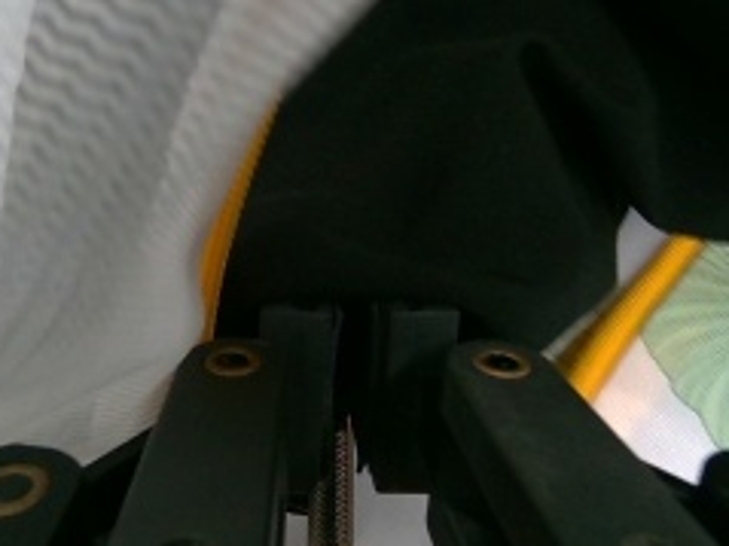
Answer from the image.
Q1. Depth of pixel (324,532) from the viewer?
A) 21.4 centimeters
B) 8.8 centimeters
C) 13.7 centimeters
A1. B

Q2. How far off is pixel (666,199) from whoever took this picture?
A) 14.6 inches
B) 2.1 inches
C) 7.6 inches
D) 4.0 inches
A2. D

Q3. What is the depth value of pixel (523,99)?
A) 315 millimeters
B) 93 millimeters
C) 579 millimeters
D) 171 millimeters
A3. B

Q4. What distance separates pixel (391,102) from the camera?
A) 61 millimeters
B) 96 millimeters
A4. B

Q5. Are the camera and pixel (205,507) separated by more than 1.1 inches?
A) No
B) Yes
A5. B

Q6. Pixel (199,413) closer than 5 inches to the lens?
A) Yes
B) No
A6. A

